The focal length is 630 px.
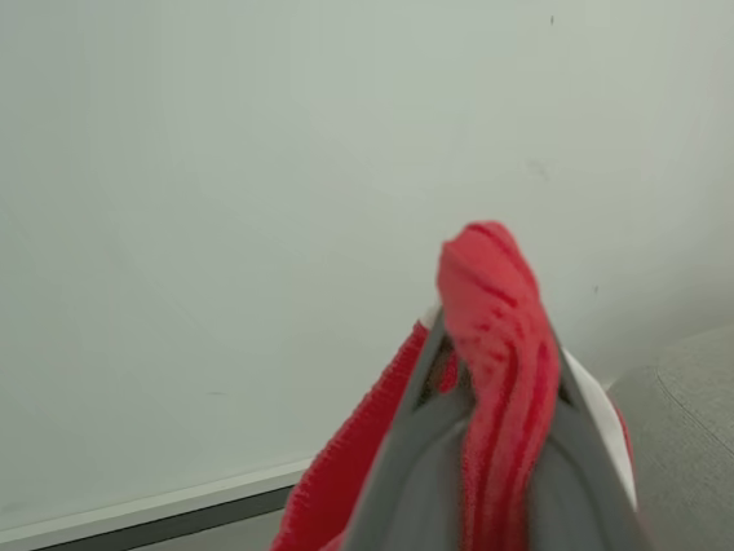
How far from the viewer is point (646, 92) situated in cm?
69.4

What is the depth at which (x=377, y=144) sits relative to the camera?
0.63 metres

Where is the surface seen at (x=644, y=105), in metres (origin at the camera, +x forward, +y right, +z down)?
(0.702, 0.328, -0.203)

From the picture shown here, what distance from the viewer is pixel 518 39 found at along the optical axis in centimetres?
61.5

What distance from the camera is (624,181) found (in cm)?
75.0

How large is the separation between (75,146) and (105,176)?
1.28 inches

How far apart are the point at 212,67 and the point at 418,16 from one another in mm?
188

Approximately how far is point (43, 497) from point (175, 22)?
496mm

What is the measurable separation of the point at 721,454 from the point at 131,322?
1.794 ft

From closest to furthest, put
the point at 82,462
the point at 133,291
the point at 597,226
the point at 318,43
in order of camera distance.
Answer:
the point at 318,43 → the point at 133,291 → the point at 82,462 → the point at 597,226

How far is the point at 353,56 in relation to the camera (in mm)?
577

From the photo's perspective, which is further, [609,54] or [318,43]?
[609,54]

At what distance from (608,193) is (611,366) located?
30.6cm

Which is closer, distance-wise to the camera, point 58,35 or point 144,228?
point 58,35

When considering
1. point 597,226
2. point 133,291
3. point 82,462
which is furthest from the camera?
point 597,226

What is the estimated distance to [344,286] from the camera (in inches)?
27.35

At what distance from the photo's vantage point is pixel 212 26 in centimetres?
53.2

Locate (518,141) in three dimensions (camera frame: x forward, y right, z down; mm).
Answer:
(673, 167, -148)

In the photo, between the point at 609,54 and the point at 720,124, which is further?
the point at 720,124

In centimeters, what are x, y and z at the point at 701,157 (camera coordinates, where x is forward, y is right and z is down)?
(77.0, 44.1, -15.7)

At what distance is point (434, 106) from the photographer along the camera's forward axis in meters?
0.62

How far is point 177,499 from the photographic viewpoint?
0.75m

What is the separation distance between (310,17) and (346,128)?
105 mm
